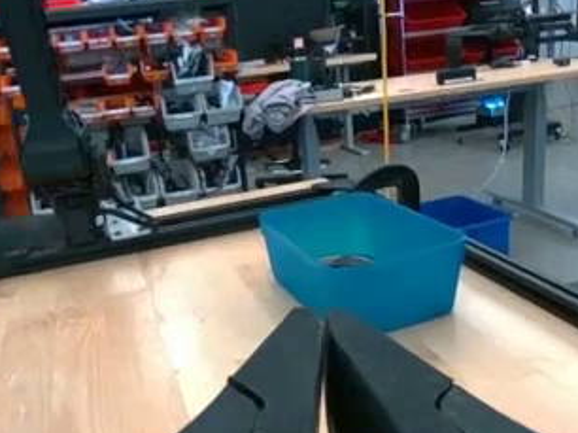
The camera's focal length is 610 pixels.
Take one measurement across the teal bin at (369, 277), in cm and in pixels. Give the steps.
Real size ≈ 18.8 cm
Edges: (261, 227), (455, 285)
Apparent size = sqrt((455 - 261)^2 + (285 - 227)^2) = 202 px
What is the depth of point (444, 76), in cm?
266.1
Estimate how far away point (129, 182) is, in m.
2.352
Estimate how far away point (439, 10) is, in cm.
362.1
